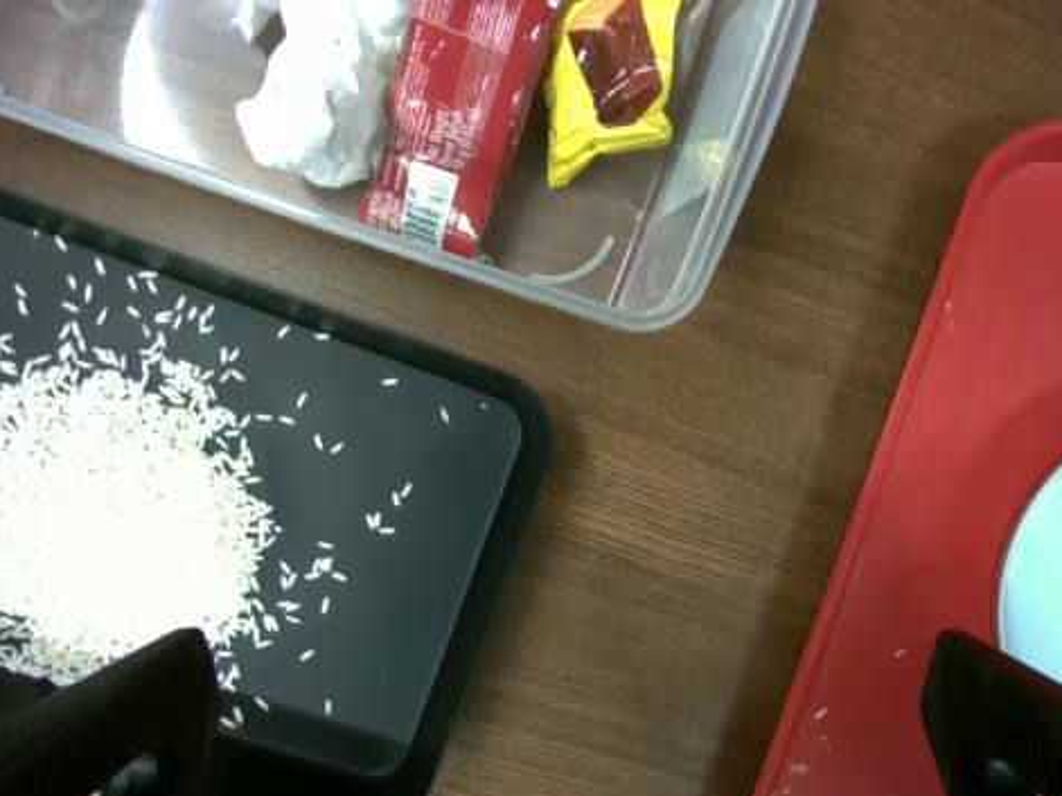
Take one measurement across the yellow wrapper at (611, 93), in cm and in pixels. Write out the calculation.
Physical size ≈ 4.6 cm
Endpoints: (546, 93), (668, 93)
Size in the image = 668 - 546 = 122 px
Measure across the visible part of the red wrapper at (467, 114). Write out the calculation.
Physical size ≈ 4.7 cm
Endpoints: (390, 91), (519, 131)
Size in the image = √((519 - 390)² + (131 - 91)²) = 135 px
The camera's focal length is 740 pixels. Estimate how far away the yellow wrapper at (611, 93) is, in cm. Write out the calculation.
Depth = focal length · physical size / size in the image = 740 · 4.6 / 122 = 27.9 cm
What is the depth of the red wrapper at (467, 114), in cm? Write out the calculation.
Depth = focal length · physical size / size in the image = 740 · 4.7 / 135 = 25.8 cm
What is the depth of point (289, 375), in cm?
28.8
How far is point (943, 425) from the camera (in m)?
0.320
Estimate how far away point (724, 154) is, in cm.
22.3
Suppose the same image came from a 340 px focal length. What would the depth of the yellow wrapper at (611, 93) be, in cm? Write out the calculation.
Depth = focal length · physical size / size in the image = 340 · 4.6 / 122 = 12.8 cm
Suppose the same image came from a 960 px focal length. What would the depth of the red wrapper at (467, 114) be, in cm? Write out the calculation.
Depth = focal length · physical size / size in the image = 960 · 4.7 / 135 = 33.4 cm
